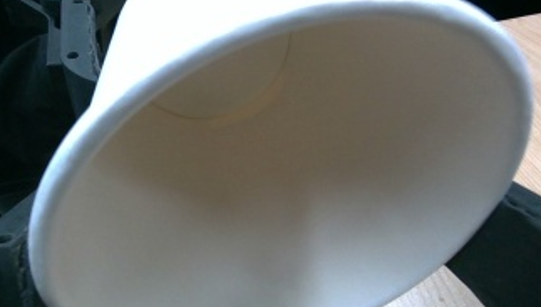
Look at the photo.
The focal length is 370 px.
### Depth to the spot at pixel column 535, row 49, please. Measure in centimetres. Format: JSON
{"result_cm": 40.1}

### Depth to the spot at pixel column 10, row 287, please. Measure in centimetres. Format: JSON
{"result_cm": 5.3}

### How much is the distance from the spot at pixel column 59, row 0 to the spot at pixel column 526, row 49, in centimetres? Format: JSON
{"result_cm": 45.0}

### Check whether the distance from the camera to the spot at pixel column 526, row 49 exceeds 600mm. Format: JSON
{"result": false}

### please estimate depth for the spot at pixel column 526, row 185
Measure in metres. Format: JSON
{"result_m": 0.262}

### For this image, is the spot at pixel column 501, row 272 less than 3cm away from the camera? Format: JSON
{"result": false}

